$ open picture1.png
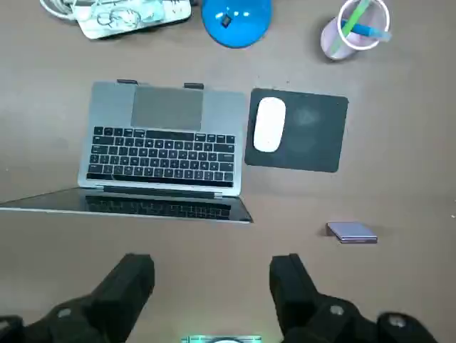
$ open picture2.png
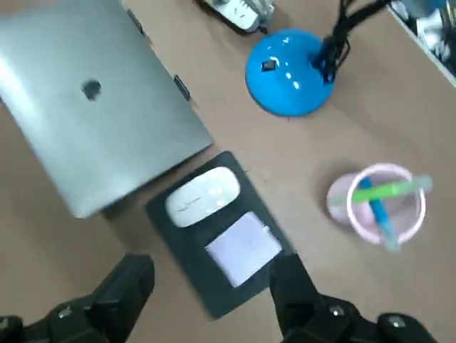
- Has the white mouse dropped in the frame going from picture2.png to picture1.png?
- No.
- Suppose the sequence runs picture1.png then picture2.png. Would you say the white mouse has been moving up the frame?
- No.
